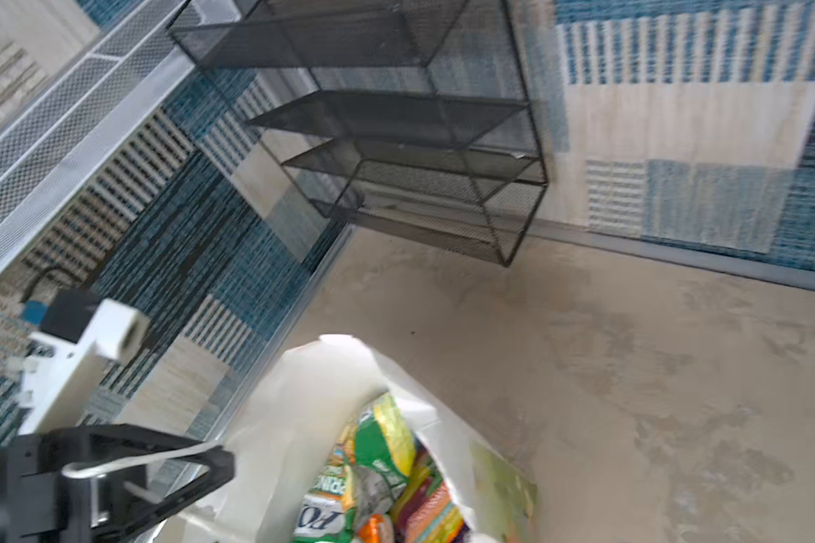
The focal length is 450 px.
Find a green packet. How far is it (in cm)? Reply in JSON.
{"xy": [360, 484], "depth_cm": 32.2}
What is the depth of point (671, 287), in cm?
51.8
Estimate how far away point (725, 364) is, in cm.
45.7
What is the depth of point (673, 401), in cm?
45.9
